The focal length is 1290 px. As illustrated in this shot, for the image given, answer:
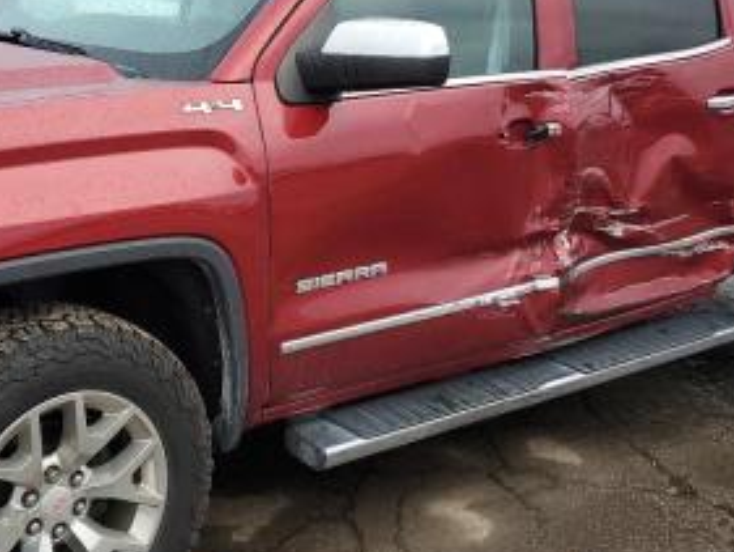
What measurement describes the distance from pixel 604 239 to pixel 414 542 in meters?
1.09

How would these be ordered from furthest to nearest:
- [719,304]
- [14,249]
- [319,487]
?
[719,304] > [319,487] > [14,249]

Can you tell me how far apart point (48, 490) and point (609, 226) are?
1.99 meters

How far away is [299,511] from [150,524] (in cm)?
97

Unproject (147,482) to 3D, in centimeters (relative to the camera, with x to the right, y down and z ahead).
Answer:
(-51, 48, 300)

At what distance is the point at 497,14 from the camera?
3.74 metres

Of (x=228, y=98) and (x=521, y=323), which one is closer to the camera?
(x=228, y=98)

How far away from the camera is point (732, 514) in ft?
13.8

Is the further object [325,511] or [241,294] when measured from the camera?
[325,511]

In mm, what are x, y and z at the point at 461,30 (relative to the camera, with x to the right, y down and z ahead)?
(260, -686, 3622)

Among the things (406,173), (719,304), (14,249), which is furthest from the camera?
(719,304)

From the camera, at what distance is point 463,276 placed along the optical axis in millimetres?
3614

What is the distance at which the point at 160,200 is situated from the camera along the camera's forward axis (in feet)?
9.30

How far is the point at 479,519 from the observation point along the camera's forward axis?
3.99m

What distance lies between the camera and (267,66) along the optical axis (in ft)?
10.2

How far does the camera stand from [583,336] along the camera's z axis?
419cm

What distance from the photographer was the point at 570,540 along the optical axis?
392 cm

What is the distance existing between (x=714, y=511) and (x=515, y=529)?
0.69 metres

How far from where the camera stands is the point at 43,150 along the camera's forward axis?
8.75 feet

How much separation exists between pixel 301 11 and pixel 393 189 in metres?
0.51

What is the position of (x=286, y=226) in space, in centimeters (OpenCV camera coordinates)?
(-20, -12, 311)

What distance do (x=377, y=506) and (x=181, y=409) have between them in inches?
46.9

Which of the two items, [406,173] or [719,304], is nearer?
[406,173]
